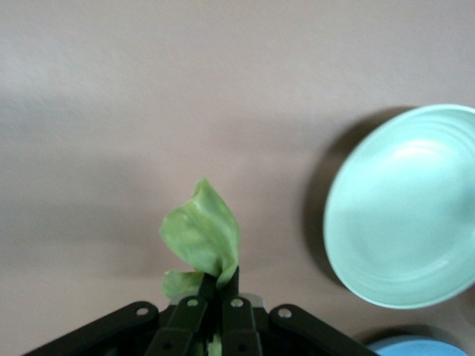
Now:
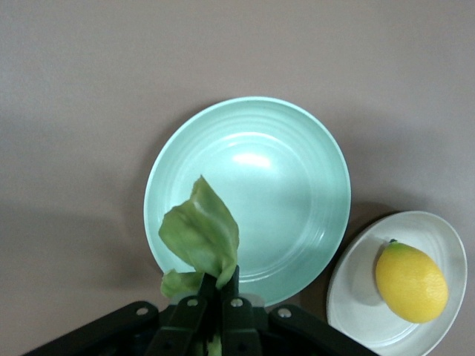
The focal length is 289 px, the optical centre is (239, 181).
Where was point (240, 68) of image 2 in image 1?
[403, 83]
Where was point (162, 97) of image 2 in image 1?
[330, 129]
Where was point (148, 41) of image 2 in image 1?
[314, 79]
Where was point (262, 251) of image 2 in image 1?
[428, 256]
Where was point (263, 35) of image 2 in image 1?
[427, 41]
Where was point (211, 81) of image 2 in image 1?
[375, 103]
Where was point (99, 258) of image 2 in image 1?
[285, 279]
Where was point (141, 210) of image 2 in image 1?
[317, 234]
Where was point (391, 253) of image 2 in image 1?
out of view
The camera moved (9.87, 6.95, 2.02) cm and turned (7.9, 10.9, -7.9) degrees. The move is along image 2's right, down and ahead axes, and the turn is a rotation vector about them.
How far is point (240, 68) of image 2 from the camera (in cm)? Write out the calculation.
In image 1: (403, 83)
Lens distortion: small
Without the rotation = (403, 83) rotated by (-7.9, -10.9, 7.9) degrees = (341, 149)
Parallax in x = 341 - 240 = 101 px
Pixels from centre = 341 - 239 = 102 px
Depth = (focal length * move right - pixels from centre * move ahead) / parallax = (289 * 9.87 - 102 * 2.02) / 101 = (2852.43 - 206.04) / 101 = 2646.39 / 101 = 26.2 cm
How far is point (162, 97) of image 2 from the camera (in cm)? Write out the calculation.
In image 1: (330, 129)
Lens distortion: small
Without the rotation = (330, 129) rotated by (-7.9, -10.9, 7.9) degrees = (275, 179)
Parallax in x = 275 - 162 = 113 px
Pixels from centre = 275 - 239 = 36 px
Depth = (focal length * move right - pixels from centre * move ahead) / parallax = (289 * 9.87 - 36 * 2.02) / 113 = (2852.43 - 72.72) / 113 = 2779.71 / 113 = 24.6 cm
